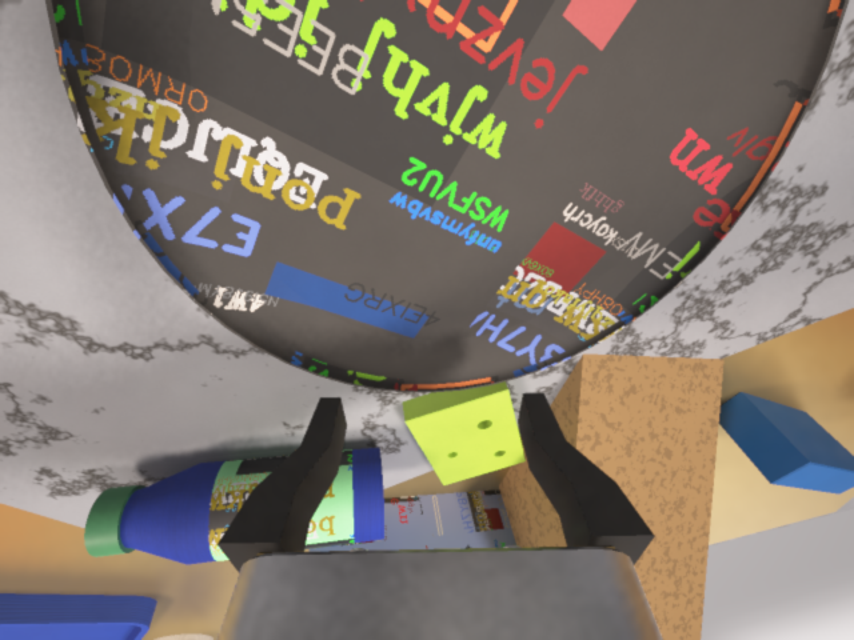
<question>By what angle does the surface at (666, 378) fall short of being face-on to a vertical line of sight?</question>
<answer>38°</answer>
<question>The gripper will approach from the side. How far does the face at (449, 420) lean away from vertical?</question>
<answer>90°</answer>
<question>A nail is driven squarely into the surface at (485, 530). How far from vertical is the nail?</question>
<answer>90°</answer>
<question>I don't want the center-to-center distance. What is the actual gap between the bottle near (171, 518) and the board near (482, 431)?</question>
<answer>2.0 centimetres</answer>
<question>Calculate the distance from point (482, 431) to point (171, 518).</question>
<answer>15.1 centimetres</answer>
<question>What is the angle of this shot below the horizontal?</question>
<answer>48°</answer>
